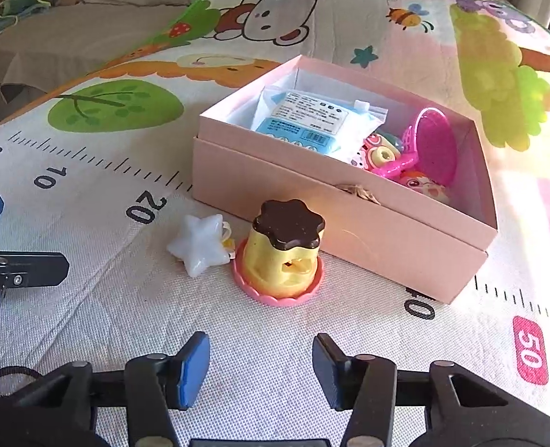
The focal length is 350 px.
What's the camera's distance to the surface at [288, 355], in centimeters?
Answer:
18.3cm
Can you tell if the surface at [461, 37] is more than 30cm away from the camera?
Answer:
yes
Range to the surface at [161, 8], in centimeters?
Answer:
115.0cm
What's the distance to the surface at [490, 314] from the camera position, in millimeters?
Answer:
225mm
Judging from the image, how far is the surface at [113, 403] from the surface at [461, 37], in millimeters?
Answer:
603mm
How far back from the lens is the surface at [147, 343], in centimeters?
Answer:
17.4cm
